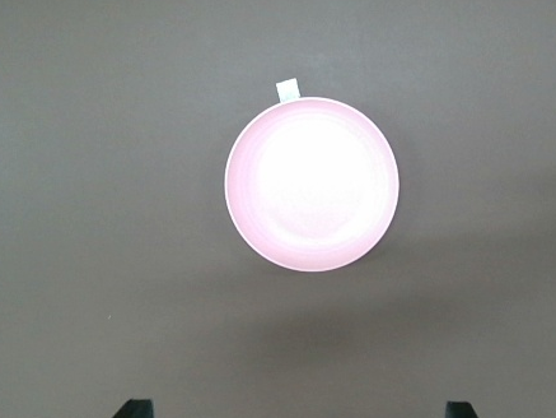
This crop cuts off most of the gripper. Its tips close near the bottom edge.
What's the z-distance of the pink plate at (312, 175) from the camera?
1. 58.0 centimeters 2. 124.1 centimeters
1
Identify whether the end effector should move up or down in the wrist image to point at the pink plate.
1. up 2. down
1
